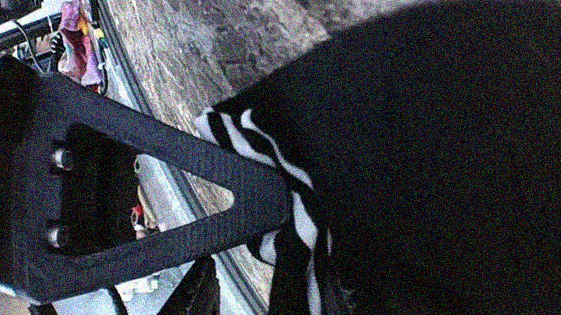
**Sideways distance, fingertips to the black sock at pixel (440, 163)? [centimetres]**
Right by 3.0 cm

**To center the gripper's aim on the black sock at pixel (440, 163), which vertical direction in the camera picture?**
Up

